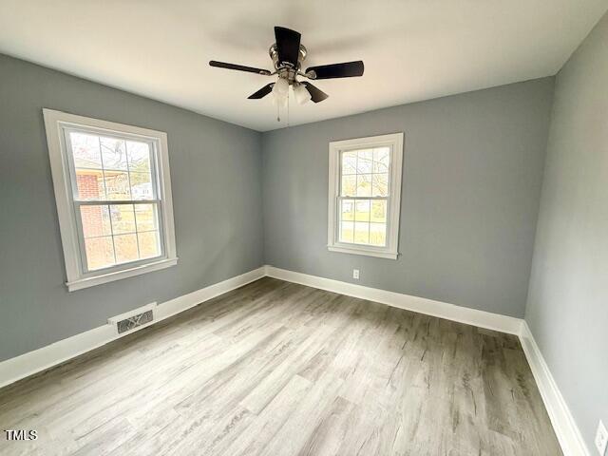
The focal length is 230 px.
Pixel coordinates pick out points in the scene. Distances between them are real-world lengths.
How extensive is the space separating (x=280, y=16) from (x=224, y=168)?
2.24 meters

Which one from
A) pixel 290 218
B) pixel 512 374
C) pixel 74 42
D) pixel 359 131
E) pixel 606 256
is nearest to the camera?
pixel 606 256

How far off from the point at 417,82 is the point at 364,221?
5.37ft

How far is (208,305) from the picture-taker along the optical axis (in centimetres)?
304

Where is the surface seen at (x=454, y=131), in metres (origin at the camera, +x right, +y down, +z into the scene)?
(1.60, -1.02, 2.46)

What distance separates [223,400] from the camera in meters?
1.63

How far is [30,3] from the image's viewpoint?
4.08ft

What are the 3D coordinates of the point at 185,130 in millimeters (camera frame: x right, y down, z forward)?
(-1445, -1190, 2828)

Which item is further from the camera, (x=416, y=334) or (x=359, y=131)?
(x=359, y=131)

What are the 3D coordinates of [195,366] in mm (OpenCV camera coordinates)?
(-923, 1172, 1963)

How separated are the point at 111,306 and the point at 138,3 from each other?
2.47m

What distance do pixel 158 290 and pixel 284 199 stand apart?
2.12 m

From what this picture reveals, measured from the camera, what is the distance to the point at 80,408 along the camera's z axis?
1.57 m

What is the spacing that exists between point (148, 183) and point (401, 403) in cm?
311

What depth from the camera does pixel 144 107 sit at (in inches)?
96.6

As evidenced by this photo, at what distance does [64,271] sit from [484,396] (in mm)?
3469

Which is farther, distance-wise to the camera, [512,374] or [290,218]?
[290,218]

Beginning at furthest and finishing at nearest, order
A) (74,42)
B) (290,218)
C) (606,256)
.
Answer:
(290,218)
(74,42)
(606,256)

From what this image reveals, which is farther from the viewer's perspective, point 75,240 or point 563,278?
point 75,240

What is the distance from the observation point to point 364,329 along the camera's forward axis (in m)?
2.51

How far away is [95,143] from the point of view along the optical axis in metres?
2.18

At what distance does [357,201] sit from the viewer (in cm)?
317

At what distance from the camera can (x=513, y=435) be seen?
138 cm
